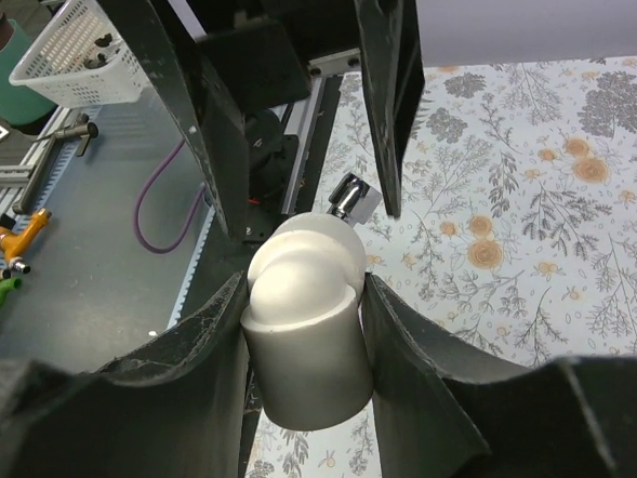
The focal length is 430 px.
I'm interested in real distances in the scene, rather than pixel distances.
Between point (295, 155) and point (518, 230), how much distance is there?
0.34 m

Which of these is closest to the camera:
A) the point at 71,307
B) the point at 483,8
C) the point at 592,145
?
the point at 592,145

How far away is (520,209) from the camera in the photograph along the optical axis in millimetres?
533

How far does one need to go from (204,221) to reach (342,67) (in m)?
0.47

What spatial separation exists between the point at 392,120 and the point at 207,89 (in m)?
0.08

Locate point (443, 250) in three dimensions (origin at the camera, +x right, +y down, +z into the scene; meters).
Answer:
(0.156, 0.014, 0.528)

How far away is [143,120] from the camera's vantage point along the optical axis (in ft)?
2.64

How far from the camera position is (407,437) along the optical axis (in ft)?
0.24

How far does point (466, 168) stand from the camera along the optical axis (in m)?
0.58

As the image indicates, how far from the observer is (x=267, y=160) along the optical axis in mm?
579

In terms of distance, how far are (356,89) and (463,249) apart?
0.35m

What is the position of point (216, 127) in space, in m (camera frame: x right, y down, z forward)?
(-0.045, -0.050, 0.188)

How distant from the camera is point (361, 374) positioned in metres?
0.11

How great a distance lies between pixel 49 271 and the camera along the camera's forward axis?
658mm

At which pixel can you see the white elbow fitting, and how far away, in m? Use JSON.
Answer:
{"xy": [305, 342], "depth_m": 0.106}

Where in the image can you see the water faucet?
(350, 198)

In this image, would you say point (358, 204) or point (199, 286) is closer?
point (358, 204)

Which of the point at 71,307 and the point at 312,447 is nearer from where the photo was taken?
the point at 312,447

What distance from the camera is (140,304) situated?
1.922 ft
